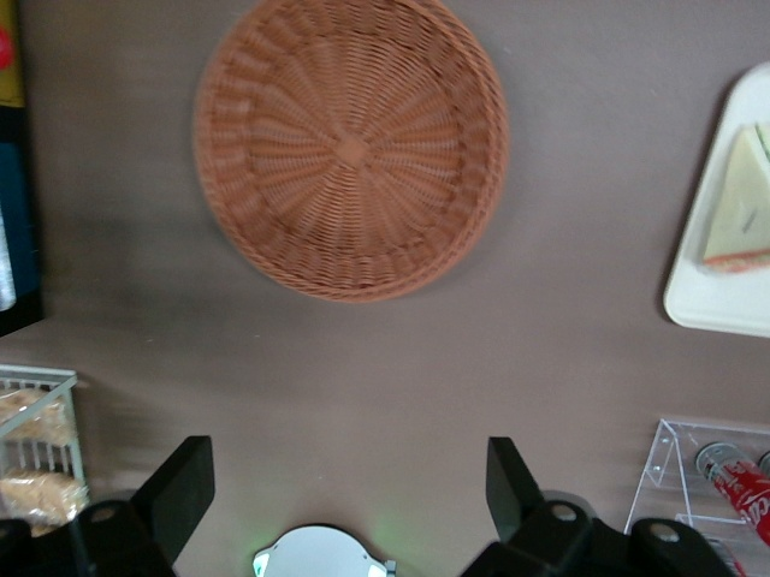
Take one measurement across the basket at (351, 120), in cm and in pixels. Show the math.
Actual size ~ 29.1 cm
Edges: (196, 150), (507, 150)
Size in pixels = 507 - 196 = 311 px
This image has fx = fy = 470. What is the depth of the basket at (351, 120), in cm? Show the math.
Depth = focal length * actual size / size in pixels = 470 * 29.1 / 311 = 44.0 cm
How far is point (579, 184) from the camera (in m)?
0.482
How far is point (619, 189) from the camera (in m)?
0.482
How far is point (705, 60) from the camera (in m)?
0.442
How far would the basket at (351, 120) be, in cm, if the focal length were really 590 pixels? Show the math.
Depth = focal length * actual size / size in pixels = 590 * 29.1 / 311 = 55.2 cm
